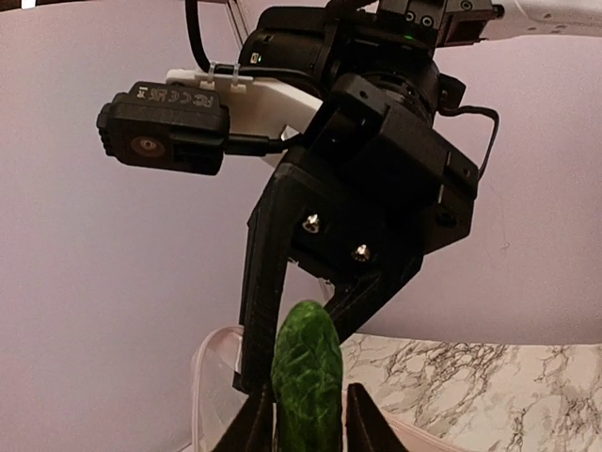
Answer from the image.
**What distance separates the spot at pixel (x=489, y=233) from the camera in millimeters? Tell me briefly.**
I'd estimate 500 millimeters.

**Which one is farther, camera-wise: the spot at pixel (x=518, y=171) or the spot at pixel (x=155, y=370)? Tell me briefly.**
The spot at pixel (x=155, y=370) lies farther out.

**I need to know: is the spot at pixel (x=511, y=166) over 300 millimeters from the camera? Write 1 for yes and 0 for no.**
1

**Give the depth of the spot at pixel (x=308, y=150) relative to the camera. In millimeters, please. Tell me briefly.**
Roughly 114 millimeters from the viewpoint.

**Say the depth of the spot at pixel (x=316, y=287). In millimeters, please. Tell me briefly.**
Looks like 797 millimeters.

**depth from camera for the spot at pixel (x=524, y=336)
In millimeters, please. Tell me briefly.**
It's about 485 millimeters away.

